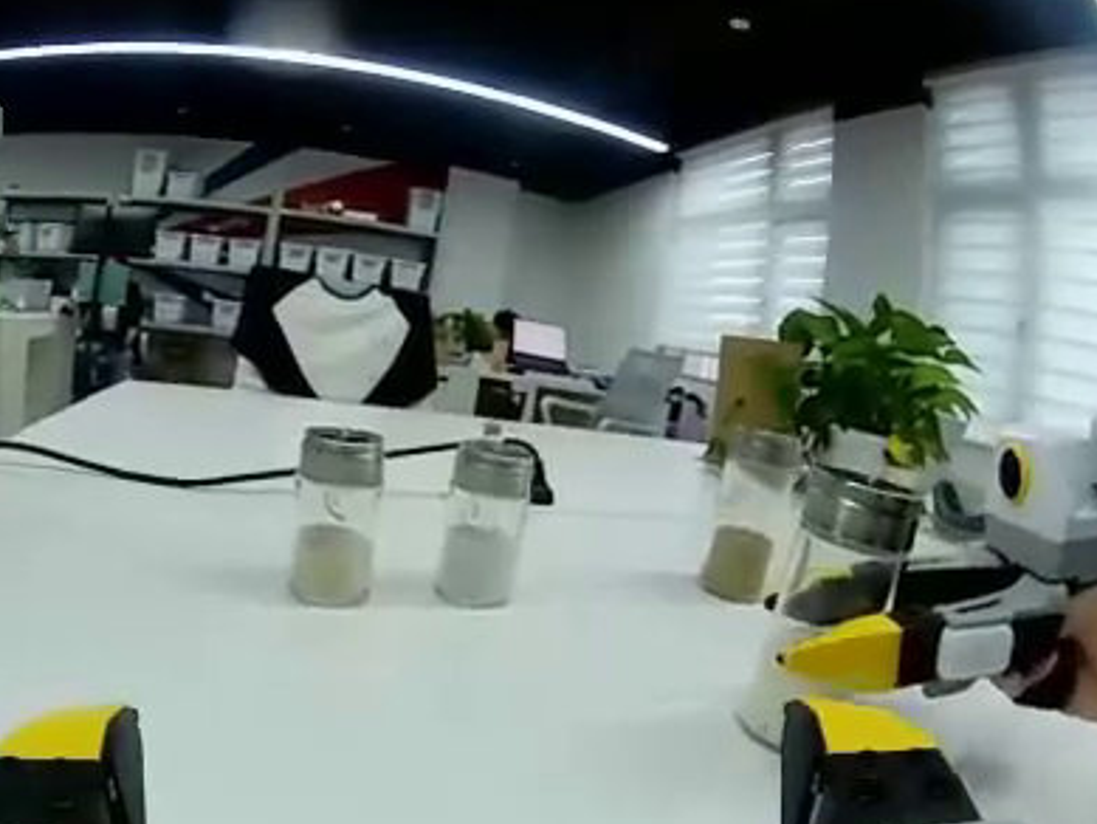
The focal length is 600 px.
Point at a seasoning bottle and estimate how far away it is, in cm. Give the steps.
Location: (339, 458)
Edge pixels: (300, 515), (376, 519)
Size in the image = √((376 - 300)² + (519 - 515)²) = 76 px
Actual size ≈ 3.9 cm
Depth = focal length · actual size / size in the image = 600 · 3.9 / 76 = 30.8 cm
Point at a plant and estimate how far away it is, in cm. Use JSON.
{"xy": [878, 373], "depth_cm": 77.0}
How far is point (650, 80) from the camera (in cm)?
310.7
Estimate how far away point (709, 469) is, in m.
0.959
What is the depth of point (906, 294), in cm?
207.1
